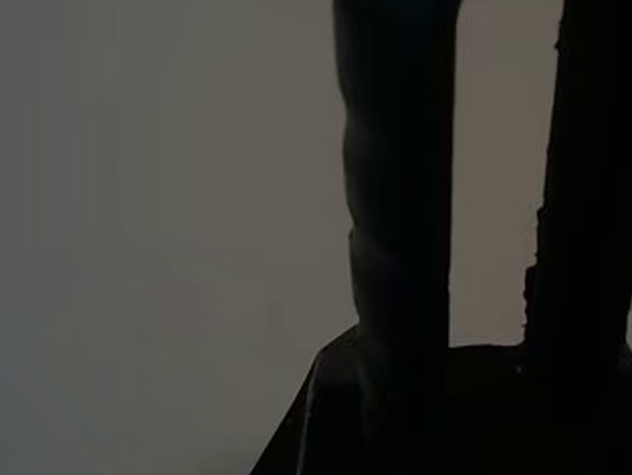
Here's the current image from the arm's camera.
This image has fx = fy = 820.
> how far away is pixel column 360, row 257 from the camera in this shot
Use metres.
0.063 metres.
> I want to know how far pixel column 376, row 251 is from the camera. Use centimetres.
6.1 centimetres.
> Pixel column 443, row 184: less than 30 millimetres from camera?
No.
